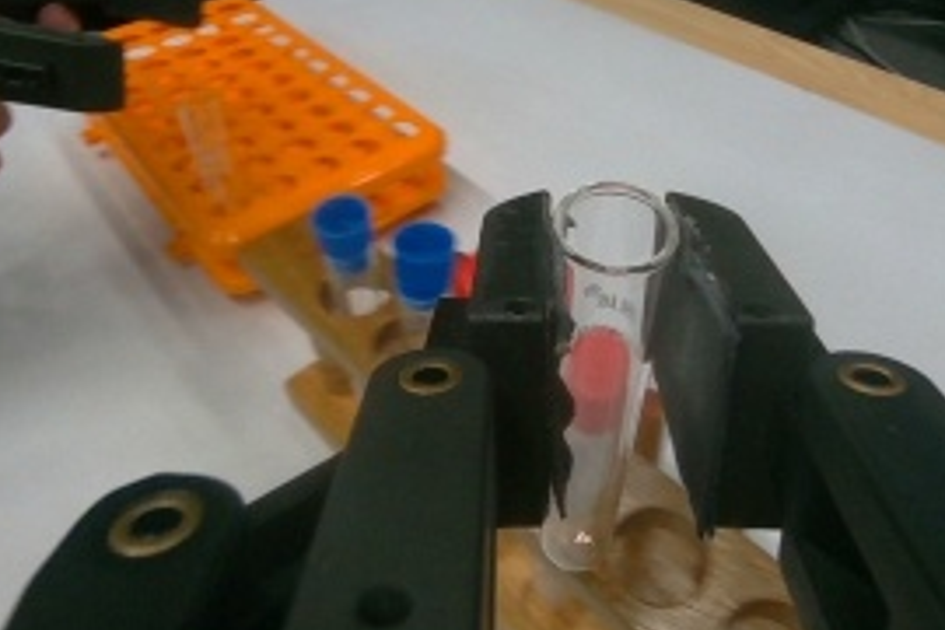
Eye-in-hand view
(1) Any idea how wide the blue cap at pixel (425, 239) is? In cm, please. Digits only.
Solution: 1.4
(2) In the real world, how long is the blue cap at pixel (425, 239)? In cm, please. Digits only.
Solution: 2.1
(3) Depth estimate for the orange rack, please. In cm, please. Digits only.
Solution: 38.8
(4) So how far away from us is the blue cap at pixel (425, 239) in this picture? In cm, please. Digits only.
Solution: 19.4
